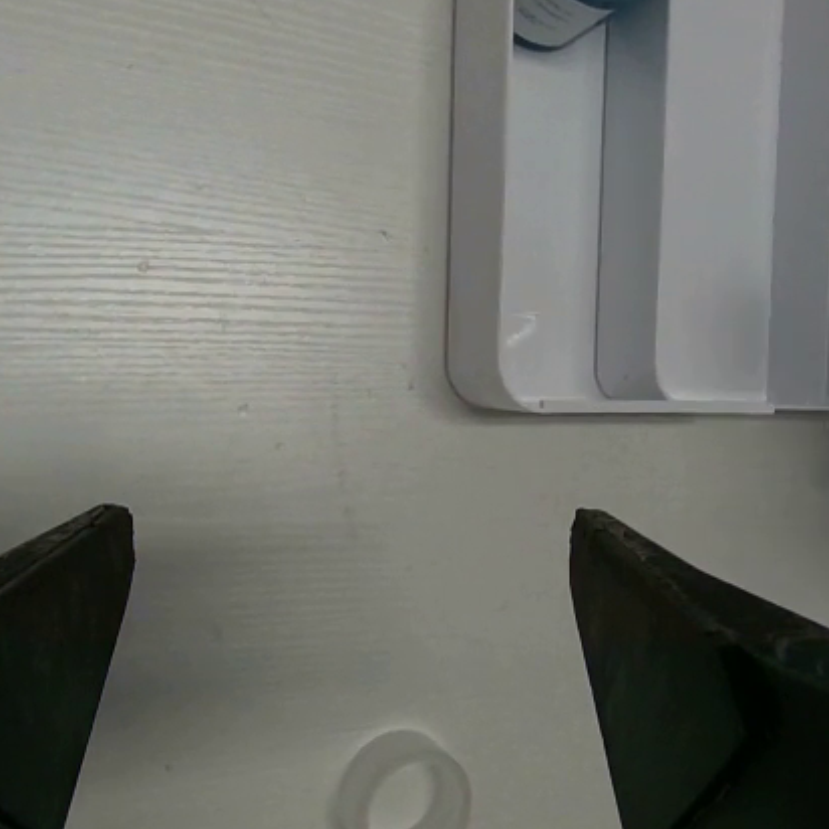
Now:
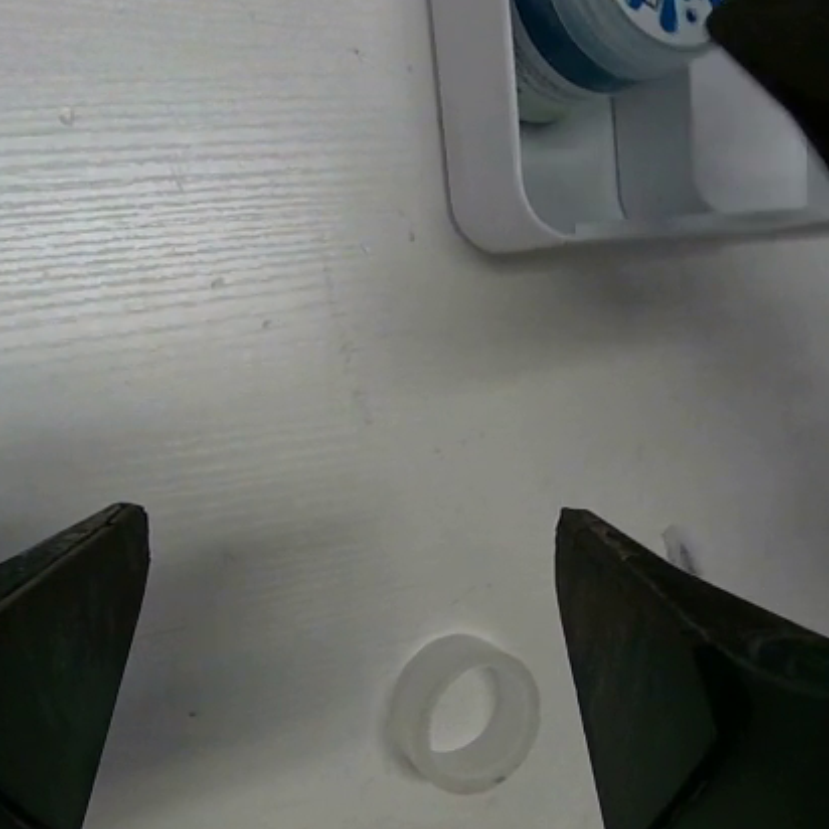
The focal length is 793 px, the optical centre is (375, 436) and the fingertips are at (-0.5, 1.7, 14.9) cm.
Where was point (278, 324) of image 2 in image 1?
[288, 447]
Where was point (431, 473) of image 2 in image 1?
[401, 586]
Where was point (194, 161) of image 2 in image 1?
[239, 309]
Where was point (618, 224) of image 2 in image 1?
[593, 399]
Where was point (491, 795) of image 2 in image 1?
out of view
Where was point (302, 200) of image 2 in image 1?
[322, 348]
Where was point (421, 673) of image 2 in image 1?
[370, 760]
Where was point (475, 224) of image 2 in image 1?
[465, 379]
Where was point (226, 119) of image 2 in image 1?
[270, 278]
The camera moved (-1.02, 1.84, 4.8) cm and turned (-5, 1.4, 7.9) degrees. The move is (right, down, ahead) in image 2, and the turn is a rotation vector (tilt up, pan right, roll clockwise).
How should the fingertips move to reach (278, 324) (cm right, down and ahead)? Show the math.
Same point in image 1: (288, 447)
Lens distortion: small
With the camera's turn undone = (288, 447) rotated by (5, -1.4, -7.9) degrees = (266, 391)
Parallax in y = 391 - 324 = 67 px
Pixels from centre = 391 - 436 = -45 px
Depth = (focal length × move down - pixels from centre × move ahead) / parallax = (793 × 1.84 - (-45) × 4.8) / 67 = (1459.12 - (-216)) / 67 = 1675.12 / 67 = 25.0 cm
Right of the camera = (x - centre x) × depth / focal length = (278 - 375) × 25.0 / 793 = -3.1 cm
Down from the camera = (y - centre y) × depth / focal length = (324 - 436) × 25.0 / 793 = -3.5 cm
From the fingertips = (right, down, depth) - fingertips = (-3.1, -3.5, 25.0) - (-0.5, 1.7, 14.9) = (-2.6, -5.2, 10.1) cm
If I closed now, would that point be between the fingertips? no
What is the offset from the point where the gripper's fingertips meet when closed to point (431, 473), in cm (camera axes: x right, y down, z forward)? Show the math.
Same point in image 1: (401, 586)
Lens distortion: small
With the camera's turn undone = (401, 586) rotated by (5, -1.4, -7.9) degrees = (397, 512)
Parallax in y = 512 - 473 = 39 px
Pixels from centre = 512 - 436 = 76 px
Depth = (focal length × move down - pixels from centre × move ahead) / parallax = (793 × 1.84 - 76 × 4.8) / 39 = (1459.12 - 364.8) / 39 = 1094.32 / 39 = 28.1 cm
Right of the camera = (x - centre x) × depth / focal length = (431 - 375) × 28.1 / 793 = 2.0 cm
Down from the camera = (y - centre y) × depth / focal length = (473 - 436) × 28.1 / 793 = 1.3 cm
From the fingertips = (right, down, depth) - fingertips = (2.0, 1.3, 28.1) - (-0.5, 1.7, 14.9) = (2.5, -0.4, 13.2) cm
If I closed now, would that point be between the fingertips? no
